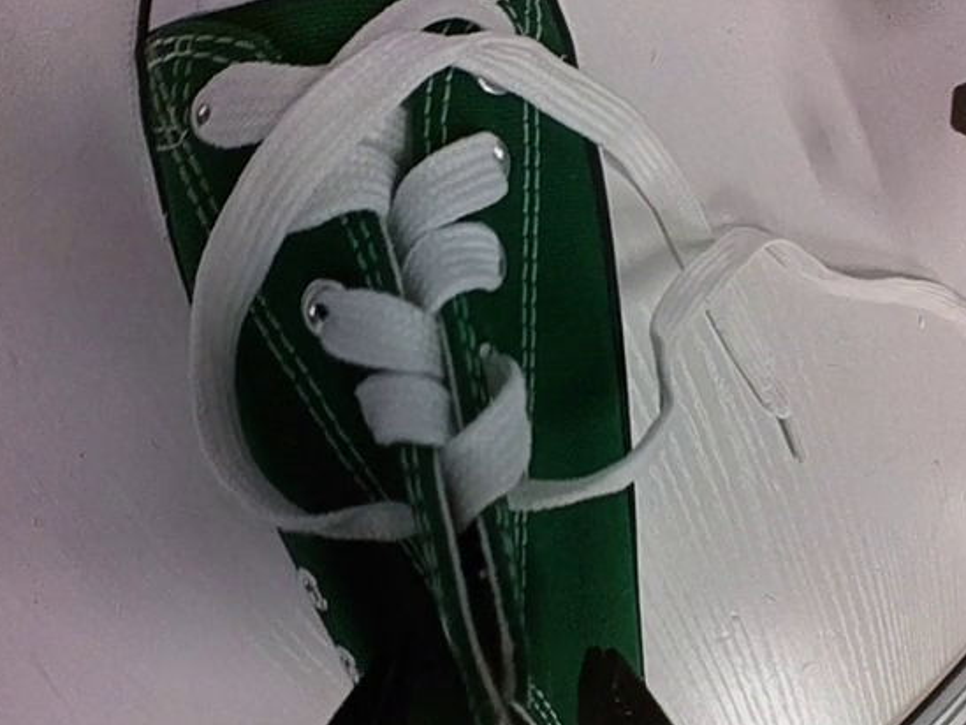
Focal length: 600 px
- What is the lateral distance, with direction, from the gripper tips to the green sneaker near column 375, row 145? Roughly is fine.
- Left by 2 centimetres.
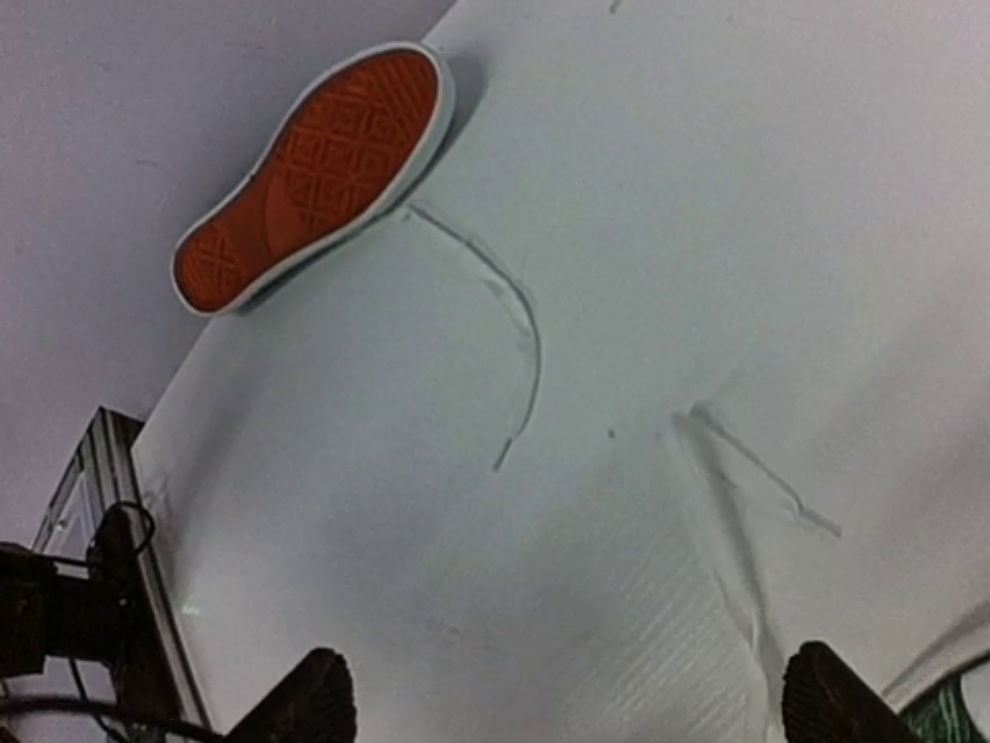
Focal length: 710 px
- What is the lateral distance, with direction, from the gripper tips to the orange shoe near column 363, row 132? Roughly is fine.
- Left by 13 centimetres.
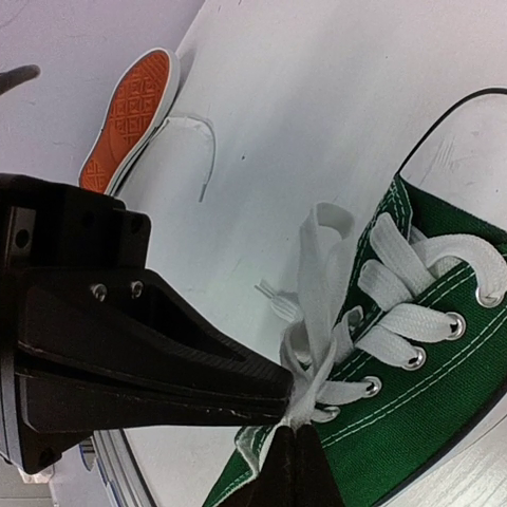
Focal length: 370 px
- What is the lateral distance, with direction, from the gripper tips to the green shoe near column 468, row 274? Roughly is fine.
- Right by 5 centimetres.
